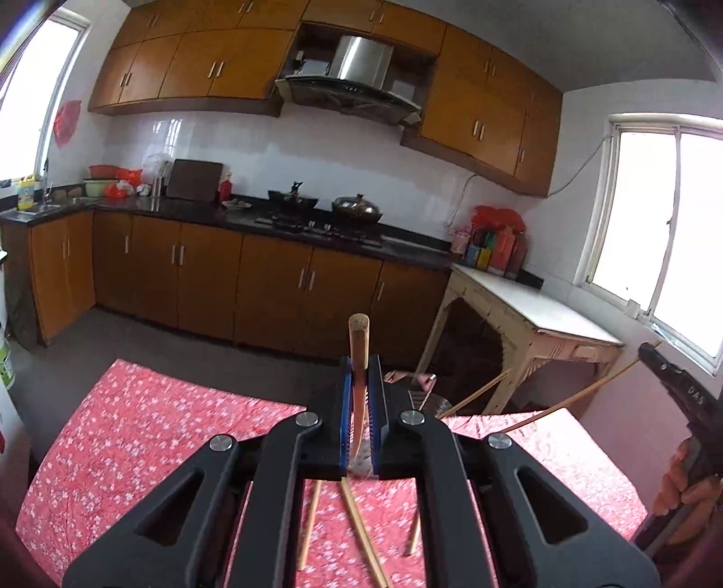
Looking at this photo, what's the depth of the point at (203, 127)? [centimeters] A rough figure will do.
153 cm.
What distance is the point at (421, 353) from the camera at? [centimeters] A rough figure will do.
175 cm.
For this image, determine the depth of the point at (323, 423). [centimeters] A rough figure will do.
8 cm.
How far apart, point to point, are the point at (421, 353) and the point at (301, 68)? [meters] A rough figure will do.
2.17 m.
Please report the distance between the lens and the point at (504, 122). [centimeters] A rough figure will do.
144 cm.
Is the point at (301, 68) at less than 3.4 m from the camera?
Yes.
